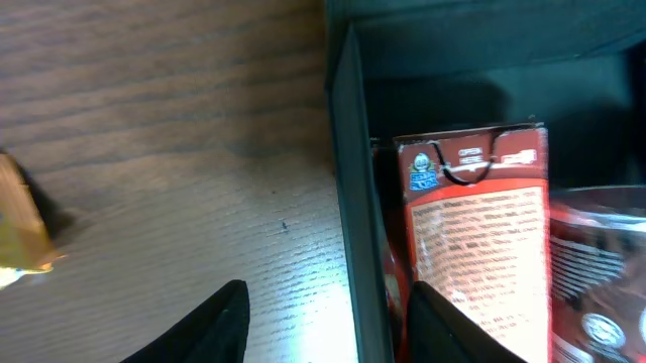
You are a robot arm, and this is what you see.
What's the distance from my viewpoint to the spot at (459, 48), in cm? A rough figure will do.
The depth of the spot at (459, 48) is 14 cm.

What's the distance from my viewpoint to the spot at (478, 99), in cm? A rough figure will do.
The depth of the spot at (478, 99) is 16 cm.

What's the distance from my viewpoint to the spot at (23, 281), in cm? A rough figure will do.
The depth of the spot at (23, 281) is 17 cm.

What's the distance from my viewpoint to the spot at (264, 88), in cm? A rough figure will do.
The depth of the spot at (264, 88) is 16 cm.

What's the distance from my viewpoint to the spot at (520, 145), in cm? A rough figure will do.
The depth of the spot at (520, 145) is 12 cm.

